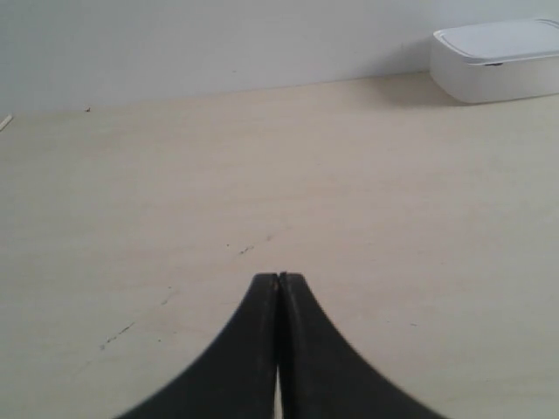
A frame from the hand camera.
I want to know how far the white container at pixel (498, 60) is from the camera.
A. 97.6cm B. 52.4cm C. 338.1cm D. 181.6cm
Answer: B
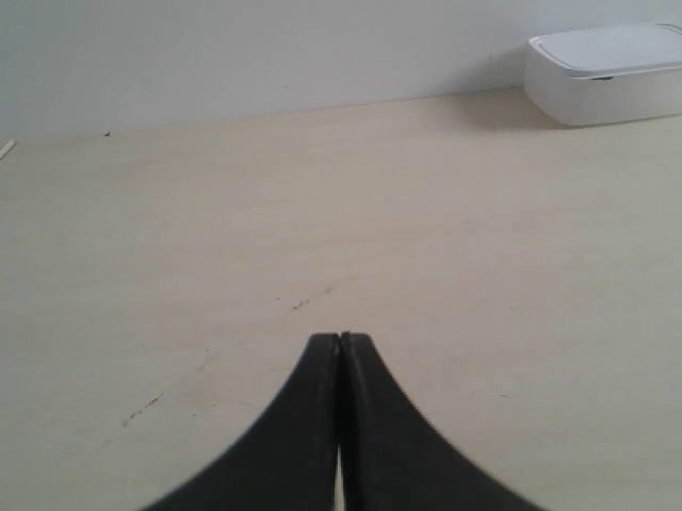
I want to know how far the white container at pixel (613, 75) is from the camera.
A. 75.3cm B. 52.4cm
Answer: B
